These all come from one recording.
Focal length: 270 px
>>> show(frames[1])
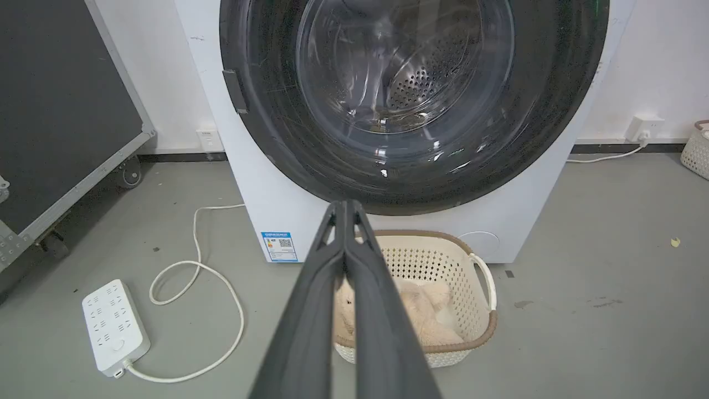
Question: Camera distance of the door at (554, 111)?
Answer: 0.369 metres

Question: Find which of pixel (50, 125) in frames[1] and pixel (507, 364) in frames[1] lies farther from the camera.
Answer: Pixel (50, 125) in frames[1]

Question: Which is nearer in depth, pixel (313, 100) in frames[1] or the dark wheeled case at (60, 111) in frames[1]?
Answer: Pixel (313, 100) in frames[1]

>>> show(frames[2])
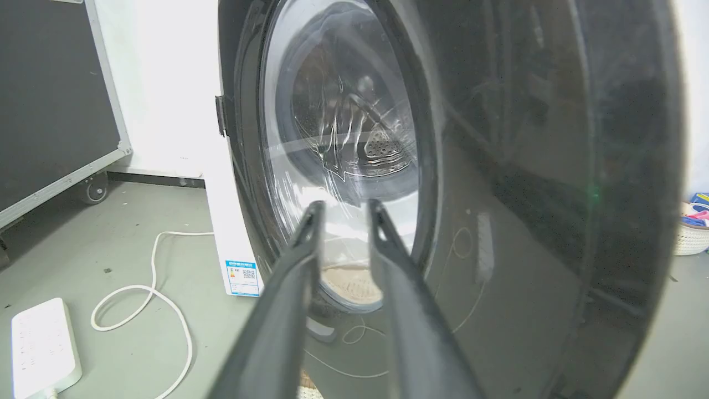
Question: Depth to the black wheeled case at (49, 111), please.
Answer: 0.750 metres

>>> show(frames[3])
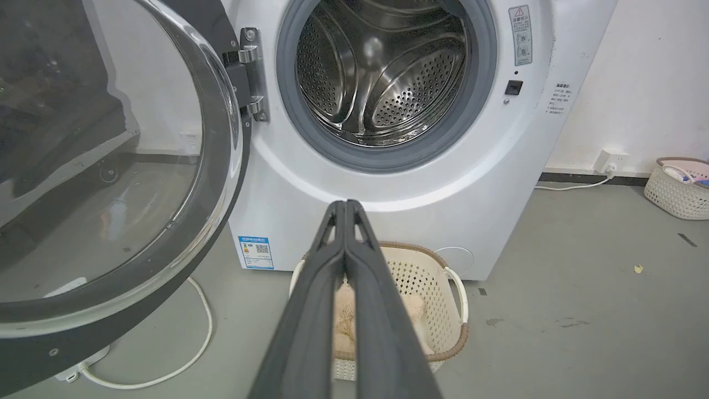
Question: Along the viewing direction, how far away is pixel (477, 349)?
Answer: 0.563 metres

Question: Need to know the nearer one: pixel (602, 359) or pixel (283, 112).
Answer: Pixel (283, 112)

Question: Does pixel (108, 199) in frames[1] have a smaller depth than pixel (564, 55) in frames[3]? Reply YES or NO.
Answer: NO

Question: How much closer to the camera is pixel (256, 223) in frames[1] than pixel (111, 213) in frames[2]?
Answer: 0.367 metres

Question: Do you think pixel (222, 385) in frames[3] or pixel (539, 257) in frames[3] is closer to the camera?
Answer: Pixel (222, 385) in frames[3]

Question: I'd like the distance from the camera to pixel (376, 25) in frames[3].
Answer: 0.645 metres

